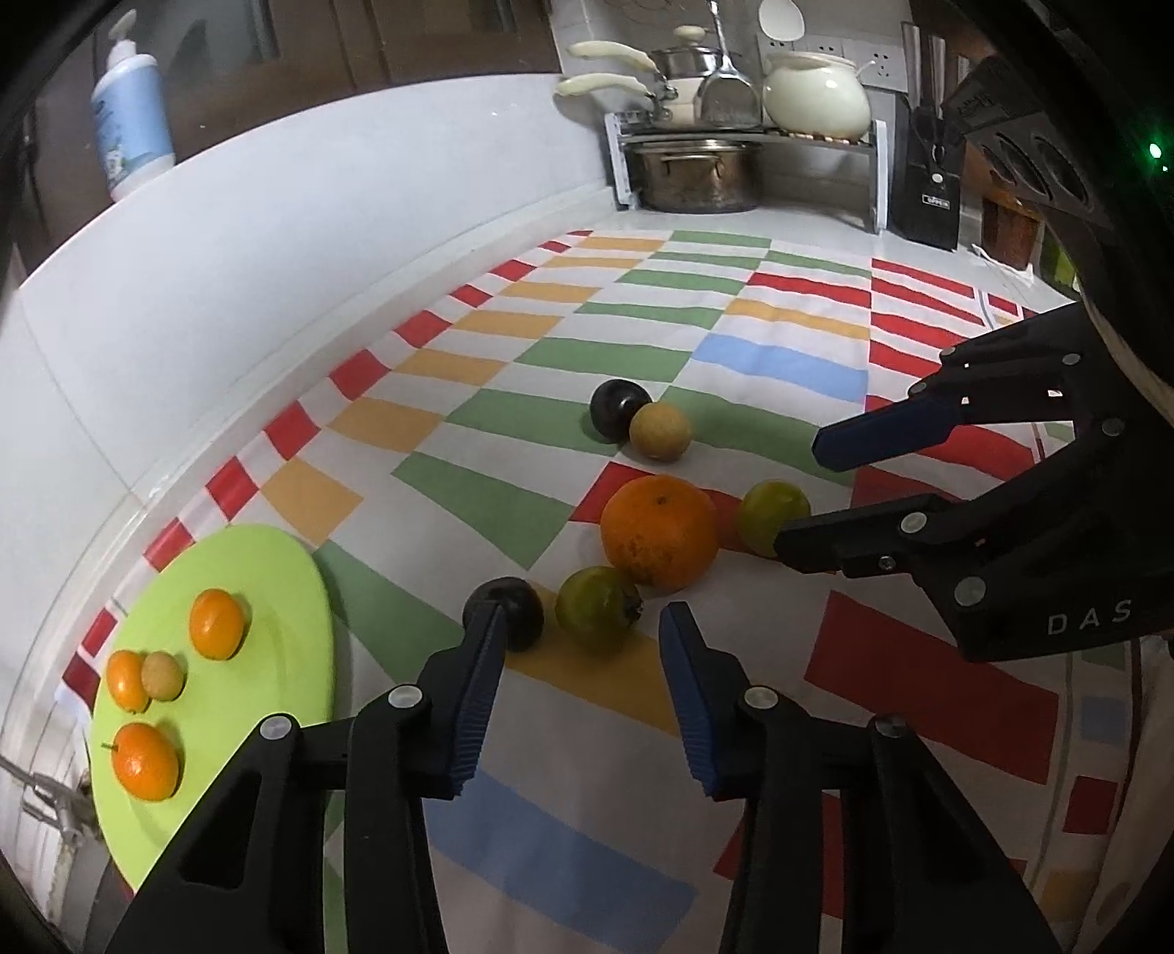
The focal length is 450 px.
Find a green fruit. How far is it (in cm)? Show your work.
Pixel: (596, 609)
Endpoints: (573, 640), (621, 572)
Apparent size = sqrt((621 - 573)^2 + (640 - 572)^2) = 83 px
Physical size: about 2.6 cm
Depth = focal length * physical size / apparent size = 450 * 2.6 / 83 = 14.1 cm
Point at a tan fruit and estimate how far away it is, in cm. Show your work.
Pixel: (660, 432)
Endpoints: (637, 414), (685, 452)
Apparent size = sqrt((685 - 637)^2 + (452 - 414)^2) = 61 px
Physical size: about 2.7 cm
Depth = focal length * physical size / apparent size = 450 * 2.7 / 61 = 19.9 cm
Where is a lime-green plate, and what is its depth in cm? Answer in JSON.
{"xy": [293, 587], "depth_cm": 17.2}
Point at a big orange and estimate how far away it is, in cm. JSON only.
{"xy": [658, 531], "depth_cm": 14.0}
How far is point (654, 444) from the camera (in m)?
0.194
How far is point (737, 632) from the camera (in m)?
0.143
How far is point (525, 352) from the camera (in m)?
0.306
